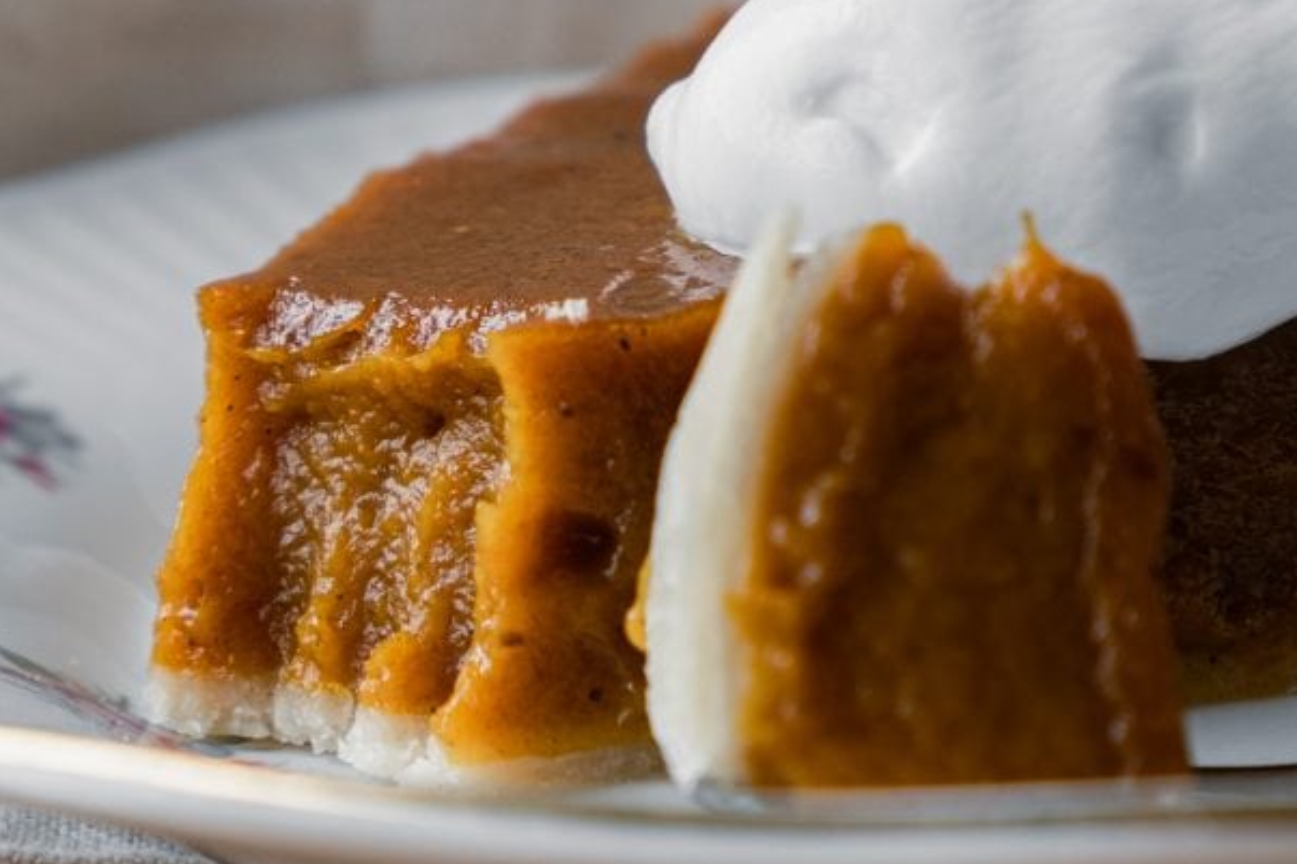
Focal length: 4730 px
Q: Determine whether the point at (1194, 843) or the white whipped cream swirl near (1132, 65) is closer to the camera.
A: The point at (1194, 843).
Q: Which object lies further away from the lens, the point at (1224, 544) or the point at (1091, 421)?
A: The point at (1224, 544).
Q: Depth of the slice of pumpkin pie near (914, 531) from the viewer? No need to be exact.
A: About 29 centimeters.
